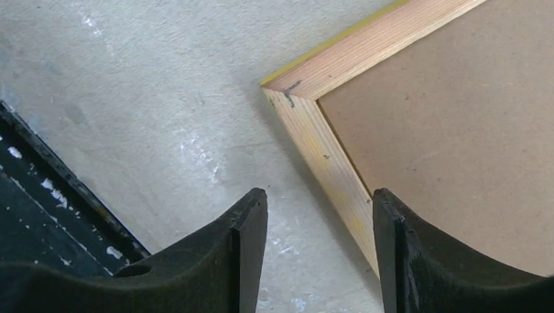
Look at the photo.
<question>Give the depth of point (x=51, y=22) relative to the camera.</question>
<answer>Approximately 6.3 in.</answer>
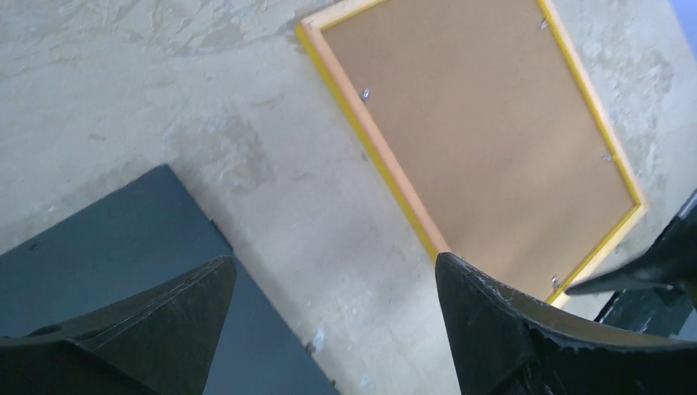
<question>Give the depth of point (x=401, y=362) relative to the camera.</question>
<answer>Approximately 14.8 in.</answer>
